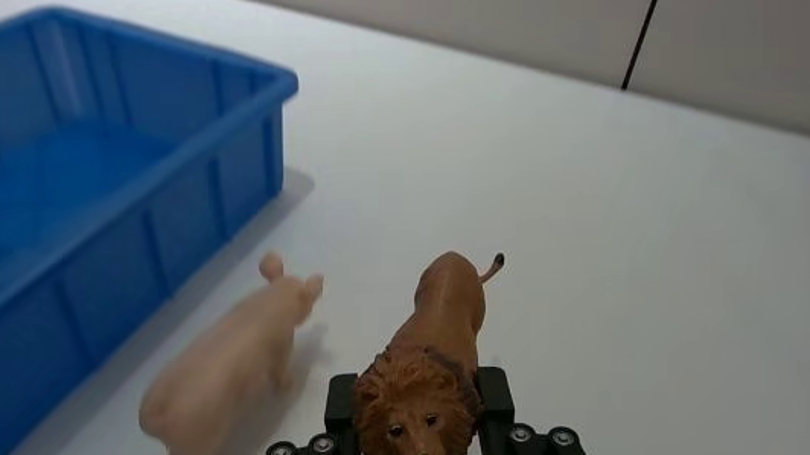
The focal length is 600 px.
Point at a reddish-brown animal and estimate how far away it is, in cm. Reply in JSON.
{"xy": [433, 361], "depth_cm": 15.9}
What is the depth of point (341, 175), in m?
0.38
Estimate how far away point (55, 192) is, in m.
0.34
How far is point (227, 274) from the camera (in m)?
0.31
